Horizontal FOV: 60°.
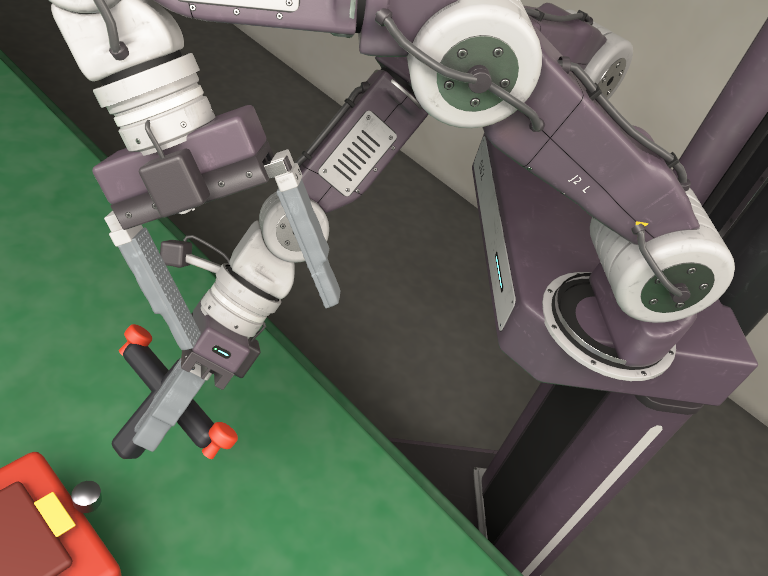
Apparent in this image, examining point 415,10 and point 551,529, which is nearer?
point 415,10

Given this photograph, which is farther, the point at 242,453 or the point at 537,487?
the point at 537,487

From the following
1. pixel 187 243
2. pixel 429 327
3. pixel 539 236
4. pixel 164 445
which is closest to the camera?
pixel 187 243

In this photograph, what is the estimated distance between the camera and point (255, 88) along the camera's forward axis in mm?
2960

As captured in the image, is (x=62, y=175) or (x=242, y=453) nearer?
(x=242, y=453)

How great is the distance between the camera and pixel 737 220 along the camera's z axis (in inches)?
30.58

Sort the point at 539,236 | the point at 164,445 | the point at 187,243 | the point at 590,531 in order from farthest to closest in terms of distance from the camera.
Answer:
the point at 590,531 → the point at 164,445 → the point at 539,236 → the point at 187,243

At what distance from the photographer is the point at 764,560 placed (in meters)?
1.831

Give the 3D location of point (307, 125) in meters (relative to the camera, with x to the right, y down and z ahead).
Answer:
(-0.324, -0.689, 2.843)

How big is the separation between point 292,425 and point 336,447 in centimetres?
7.2

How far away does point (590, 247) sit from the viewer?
2.600ft

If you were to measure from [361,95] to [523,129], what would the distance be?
0.199m

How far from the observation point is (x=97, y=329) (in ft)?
3.358

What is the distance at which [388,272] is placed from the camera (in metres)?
2.314

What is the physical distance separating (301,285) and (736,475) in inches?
57.32

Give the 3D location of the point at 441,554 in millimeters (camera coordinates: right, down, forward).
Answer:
(76, 354, 890)

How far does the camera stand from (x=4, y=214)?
1147 millimetres

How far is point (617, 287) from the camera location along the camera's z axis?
0.603 meters

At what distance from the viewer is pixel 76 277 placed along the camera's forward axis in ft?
3.560

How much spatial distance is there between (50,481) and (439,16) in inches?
25.88

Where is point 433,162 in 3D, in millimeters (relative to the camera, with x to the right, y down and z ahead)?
(203, -516, 2755)

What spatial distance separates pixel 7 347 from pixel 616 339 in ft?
2.730

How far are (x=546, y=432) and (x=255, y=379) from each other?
53.5 centimetres
